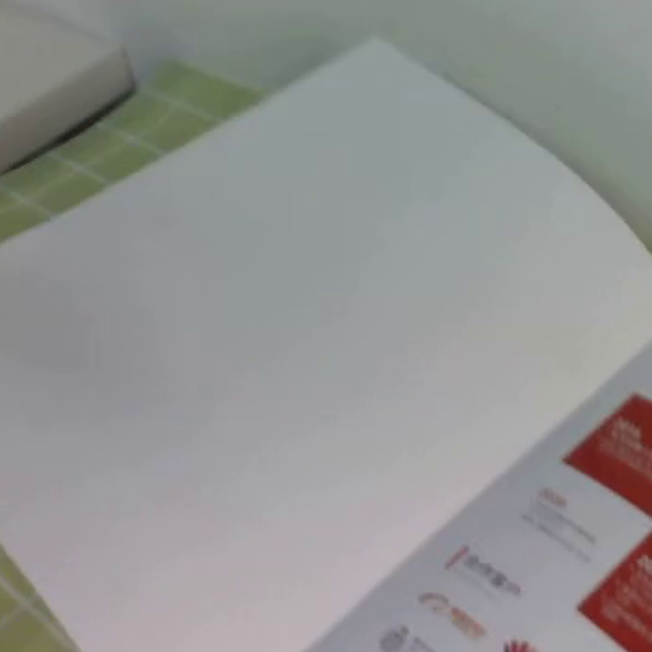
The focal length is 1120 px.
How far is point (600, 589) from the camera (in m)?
0.41
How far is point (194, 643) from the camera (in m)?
0.40
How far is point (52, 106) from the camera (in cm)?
74.2
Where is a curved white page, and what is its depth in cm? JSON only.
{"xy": [210, 394], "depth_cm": 44.5}
